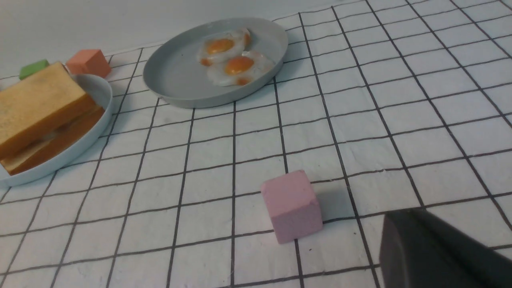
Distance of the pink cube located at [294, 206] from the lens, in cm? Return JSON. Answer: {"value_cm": 25}
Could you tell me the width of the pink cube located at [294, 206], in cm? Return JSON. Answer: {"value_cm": 3}
